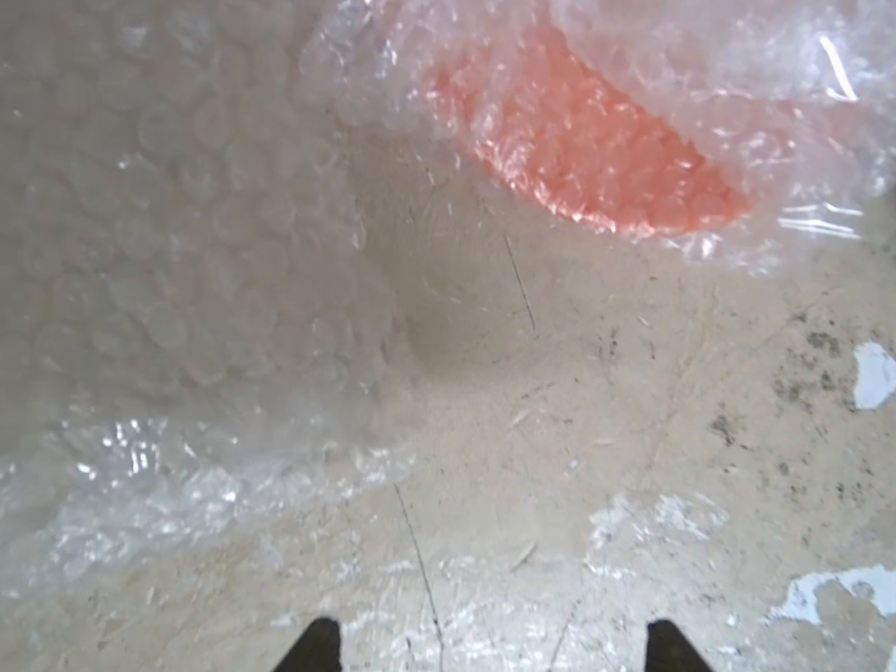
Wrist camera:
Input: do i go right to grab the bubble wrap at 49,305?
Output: Nope.
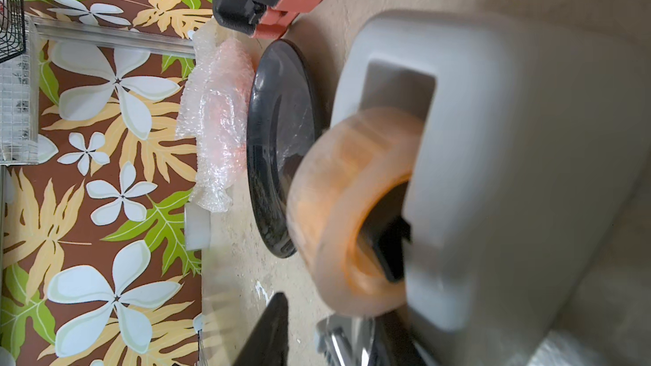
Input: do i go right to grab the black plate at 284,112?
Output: Nope.
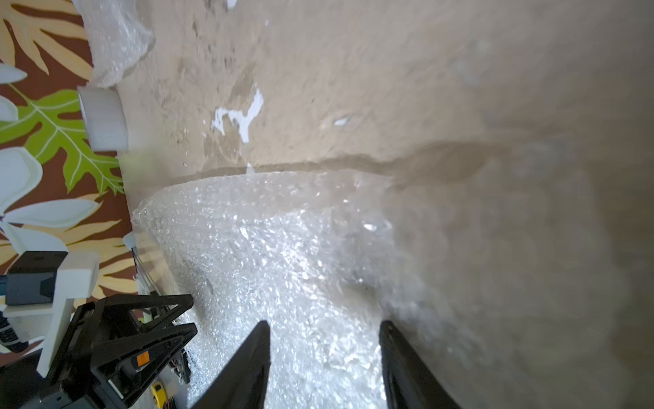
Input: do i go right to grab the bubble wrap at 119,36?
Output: Nope.
